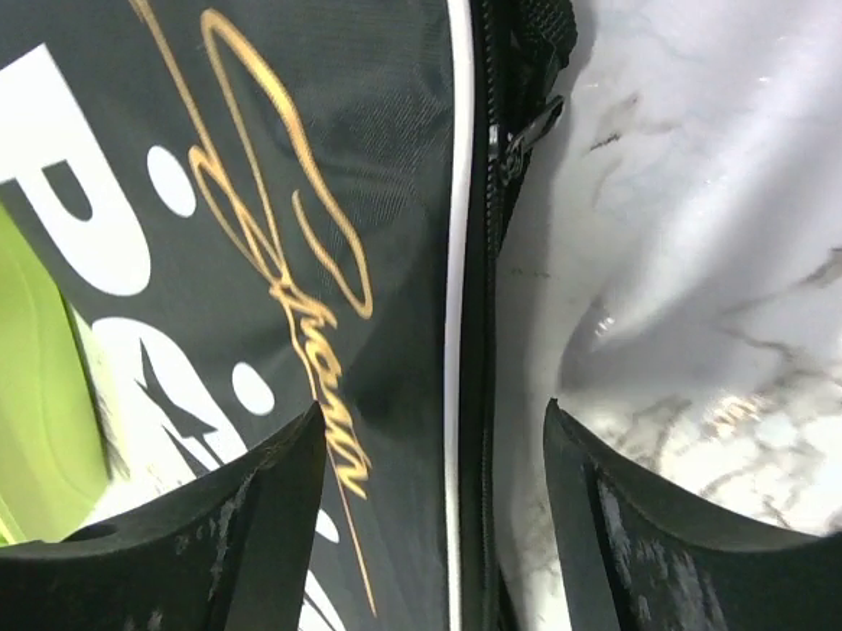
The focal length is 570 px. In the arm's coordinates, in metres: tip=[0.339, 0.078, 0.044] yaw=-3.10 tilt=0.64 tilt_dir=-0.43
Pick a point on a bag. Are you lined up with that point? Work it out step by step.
Bag: at (266, 191)
Going straight down, the gripper lands at: (434, 424)
Error right in the image ≈ -0.049 m
Error up in the image ≈ 0.054 m
Image right, in the arm's axes = (cos(yaw), sin(yaw)) = (cos(-3.10), sin(-3.10)) = (-0.999, -0.042)
Image up, in the arm's axes = (-sin(yaw), cos(yaw)) = (0.042, -0.999)
Move = error right × image right + error up × image up = -0.049 × (-0.999, -0.042) + 0.054 × (0.042, -0.999) = (0.051, -0.052) m
New position = tip + move = (0.339, 0.078) + (0.051, -0.052) = (0.390, 0.026) m
Length of the move = √(0.051² + (-0.052)²) = 0.073 m
Lined up (within 0.02 m)? 0.073 ≥ 0.02, so no
